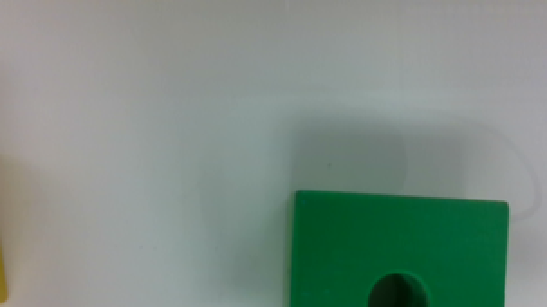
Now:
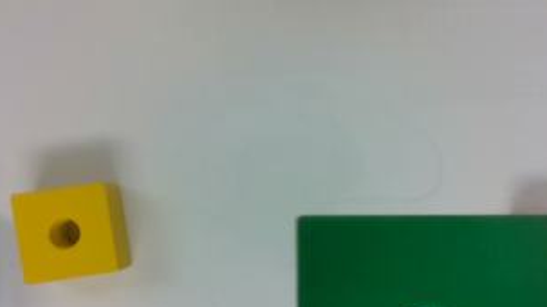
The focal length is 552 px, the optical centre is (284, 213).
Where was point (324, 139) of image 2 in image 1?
[368, 63]
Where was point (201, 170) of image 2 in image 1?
[138, 119]
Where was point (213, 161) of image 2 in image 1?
[162, 102]
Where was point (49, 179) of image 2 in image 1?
out of view
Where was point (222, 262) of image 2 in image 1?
[180, 293]
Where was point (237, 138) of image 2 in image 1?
[207, 58]
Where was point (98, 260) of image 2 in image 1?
out of view
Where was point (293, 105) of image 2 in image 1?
out of view
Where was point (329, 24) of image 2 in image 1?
out of view
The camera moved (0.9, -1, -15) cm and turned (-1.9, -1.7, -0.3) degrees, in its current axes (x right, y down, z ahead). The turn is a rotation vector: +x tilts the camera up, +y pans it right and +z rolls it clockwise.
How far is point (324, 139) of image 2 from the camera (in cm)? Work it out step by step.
Match in image 1: (368, 63)
Lens distortion: small
Without the rotation = (368, 63) rotated by (1.9, 1.7, 0.3) degrees = (387, 43)
Disparity in y = 43 - 139 = -96 px
Pixels from centre = 43 - 213 = -170 px
Depth = (focal length * move down - pixels from centre * move ahead) / disparity = (552 * (-1) - (-170) * (-15)) / (-96) = (-552 - 2550) / (-96) = -3102 / (-96) = 32.3 cm
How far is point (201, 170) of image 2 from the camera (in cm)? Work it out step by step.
Match in image 1: (138, 119)
Lens distortion: small
Without the rotation = (138, 119) rotated by (1.9, 1.7, 0.3) degrees = (155, 100)
Disparity in y = 100 - 170 = -70 px
Pixels from centre = 100 - 213 = -113 px
Depth = (focal length * move down - pixels from centre * move ahead) / disparity = (552 * (-1) - (-113) * (-15)) / (-70) = (-552 - 1695) / (-70) = -2247 / (-70) = 32.1 cm
